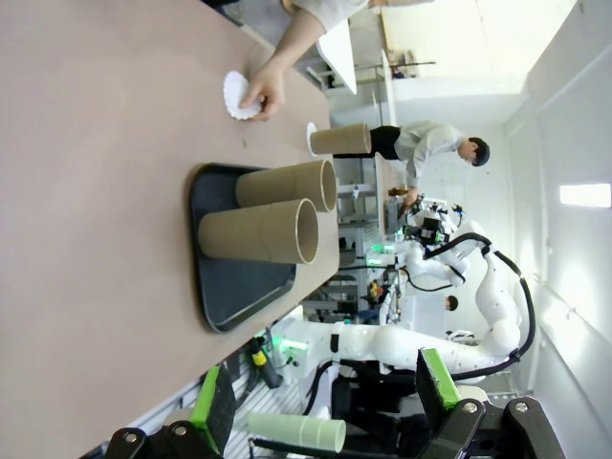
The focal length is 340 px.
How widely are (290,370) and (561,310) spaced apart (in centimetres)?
332.5

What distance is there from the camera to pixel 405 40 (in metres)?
3.57

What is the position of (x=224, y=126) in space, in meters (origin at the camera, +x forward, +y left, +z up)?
(0.545, 0.150, 0.207)

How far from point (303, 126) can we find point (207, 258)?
545 millimetres

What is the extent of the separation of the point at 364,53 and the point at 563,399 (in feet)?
14.41

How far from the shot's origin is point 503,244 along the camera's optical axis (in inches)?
175.67

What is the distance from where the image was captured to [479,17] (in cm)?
313.5

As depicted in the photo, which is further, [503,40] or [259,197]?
[503,40]

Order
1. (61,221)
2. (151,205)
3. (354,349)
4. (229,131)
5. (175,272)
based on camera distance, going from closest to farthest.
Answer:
(61,221) < (151,205) < (175,272) < (229,131) < (354,349)

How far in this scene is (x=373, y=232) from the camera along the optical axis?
2.85 meters

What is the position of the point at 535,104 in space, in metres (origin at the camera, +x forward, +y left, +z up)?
(3.286, -2.671, 1.737)

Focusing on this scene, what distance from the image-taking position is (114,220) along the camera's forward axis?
343 mm

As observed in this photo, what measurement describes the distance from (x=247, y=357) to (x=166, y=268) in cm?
51.4

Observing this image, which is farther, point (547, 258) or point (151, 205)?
point (547, 258)

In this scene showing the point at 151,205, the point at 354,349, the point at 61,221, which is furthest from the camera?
the point at 354,349

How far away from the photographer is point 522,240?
4082 mm

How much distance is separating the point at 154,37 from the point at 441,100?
12.354 ft

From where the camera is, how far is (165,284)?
427 millimetres

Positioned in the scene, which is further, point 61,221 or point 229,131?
point 229,131

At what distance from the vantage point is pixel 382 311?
105.63 inches

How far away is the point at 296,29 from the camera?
0.59m

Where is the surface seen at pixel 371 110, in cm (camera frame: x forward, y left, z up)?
(362.0, -65.3, 155.7)

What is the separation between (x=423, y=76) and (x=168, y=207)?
13.823 ft
